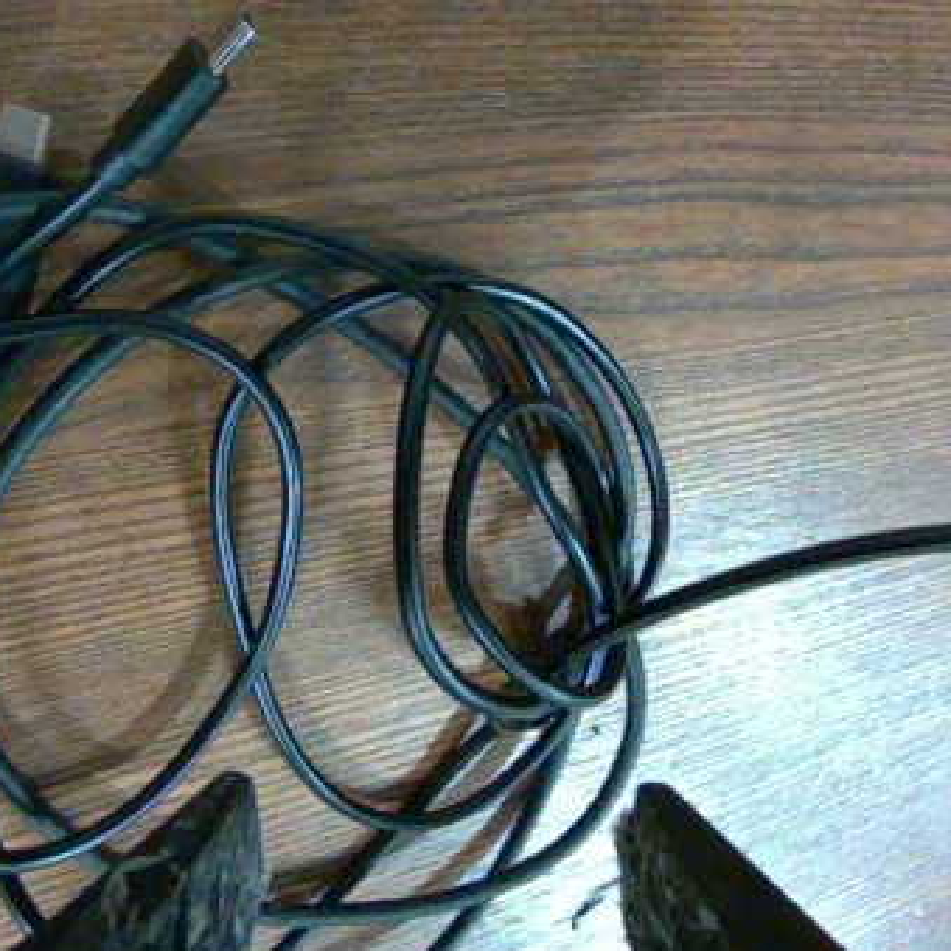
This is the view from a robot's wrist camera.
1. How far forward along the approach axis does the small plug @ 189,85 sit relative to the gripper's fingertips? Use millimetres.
The small plug @ 189,85: 71 millimetres.
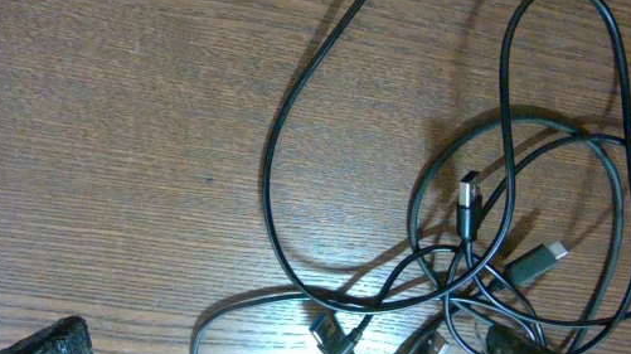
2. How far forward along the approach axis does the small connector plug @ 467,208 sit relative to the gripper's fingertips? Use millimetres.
The small connector plug @ 467,208: 102 millimetres.
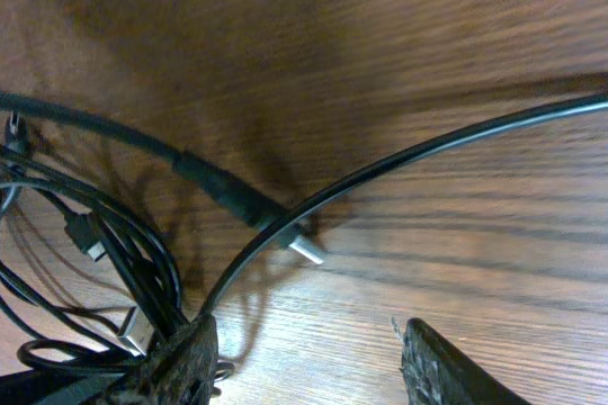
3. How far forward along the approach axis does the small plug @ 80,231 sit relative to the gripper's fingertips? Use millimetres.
The small plug @ 80,231: 63 millimetres.
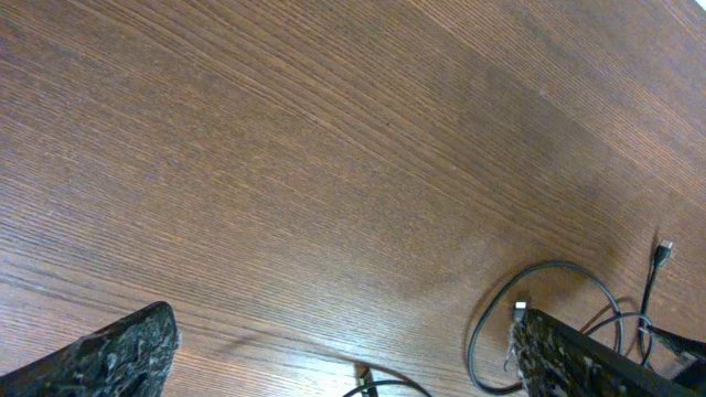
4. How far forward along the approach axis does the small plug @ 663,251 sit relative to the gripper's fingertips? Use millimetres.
The small plug @ 663,251: 223 millimetres.
